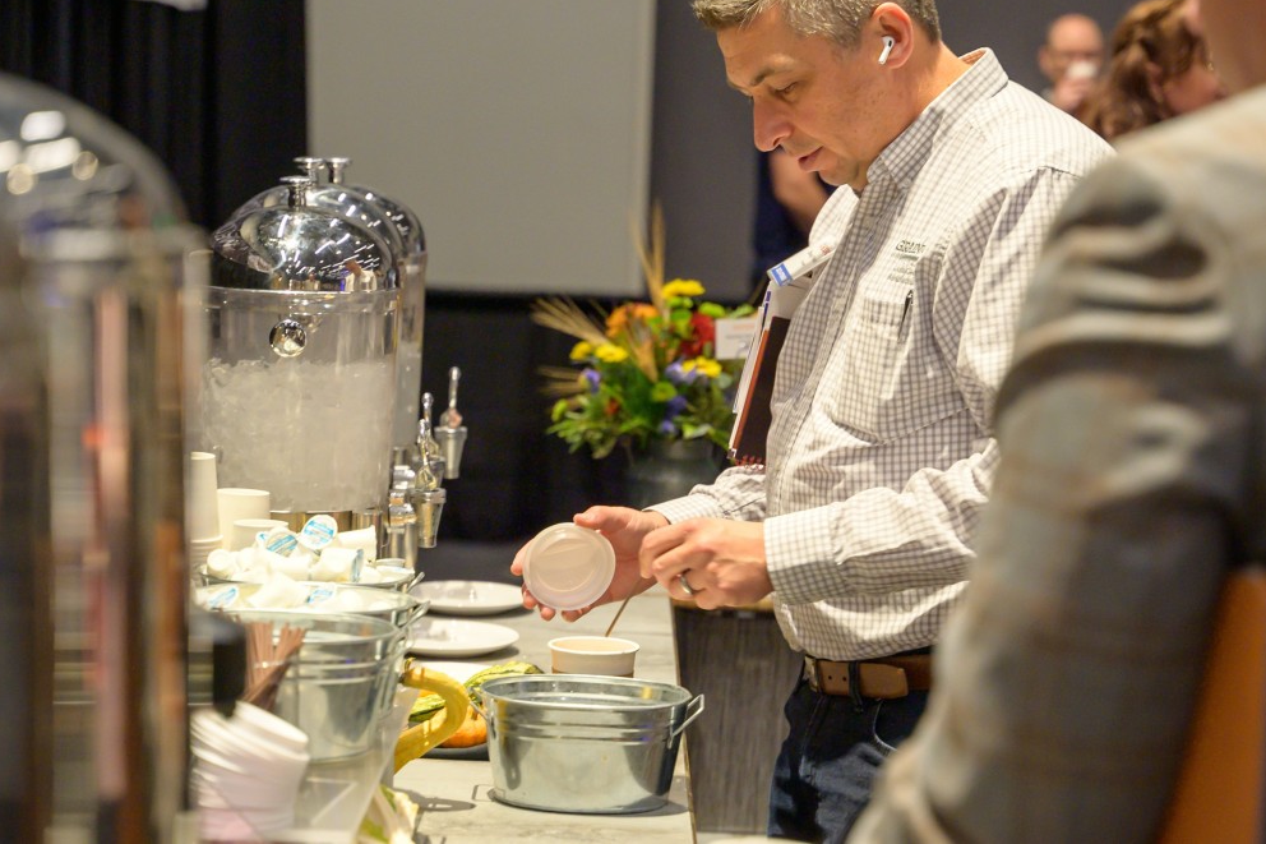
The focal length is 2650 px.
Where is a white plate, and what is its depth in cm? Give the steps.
Position in the image: (469, 595)
Edge pixels: (409, 593), (520, 599)
Span in the image = sqrt((520 - 409)^2 + (599 - 593)^2) = 111 px
Real span: about 14.4 cm
Depth = focal length * real span / span in the image = 2650 * 14.4 / 111 = 343.8 cm
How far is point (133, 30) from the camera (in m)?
5.163
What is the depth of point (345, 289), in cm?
285.1
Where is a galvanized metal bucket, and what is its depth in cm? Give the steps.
Position in the image: (583, 741)
Edge pixels: (488, 739), (679, 741)
Span in the image = sqrt((679 - 488)^2 + (741 - 739)^2) = 191 px
Real span: about 17.4 cm
Depth = focal length * real span / span in the image = 2650 * 17.4 / 191 = 241.4 cm
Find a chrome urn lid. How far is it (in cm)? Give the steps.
Position in the image: (300, 248)
Edge pixels: (213, 238), (394, 259)
Span in the image = sqrt((394 - 213)^2 + (259 - 238)^2) = 182 px
Real span: about 19.9 cm
Depth = focal length * real span / span in the image = 2650 * 19.9 / 182 = 289.8 cm
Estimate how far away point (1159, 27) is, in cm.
388.5
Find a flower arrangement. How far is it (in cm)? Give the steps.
Position in the image: (641, 367)
Edge pixels: (559, 436), (745, 304)
Span in the image = sqrt((745 - 559)^2 + (436 - 304)^2) = 228 px
Real span: about 35.3 cm
Depth = focal length * real span / span in the image = 2650 * 35.3 / 228 = 410.3 cm
